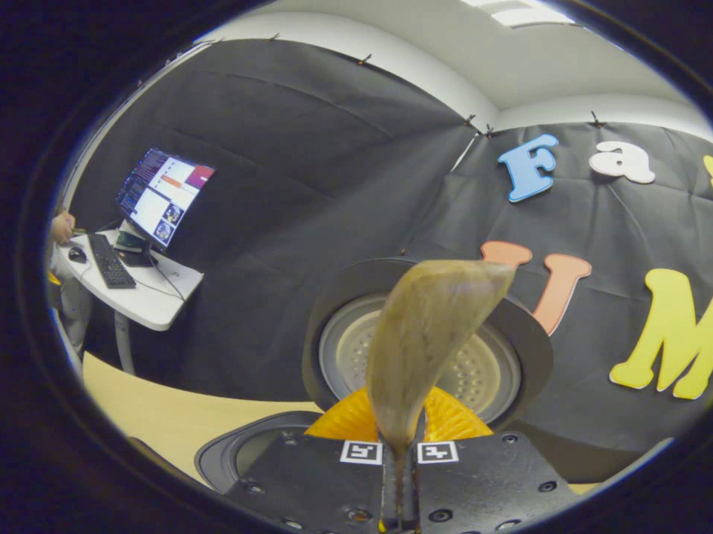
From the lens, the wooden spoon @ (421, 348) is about 0.07 m away.
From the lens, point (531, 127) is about 0.68 m away.
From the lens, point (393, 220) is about 0.84 m away.
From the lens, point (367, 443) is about 0.06 m away.
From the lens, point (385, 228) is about 0.83 m away.
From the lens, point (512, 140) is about 0.73 m away.
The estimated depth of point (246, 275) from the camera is 0.72 m.
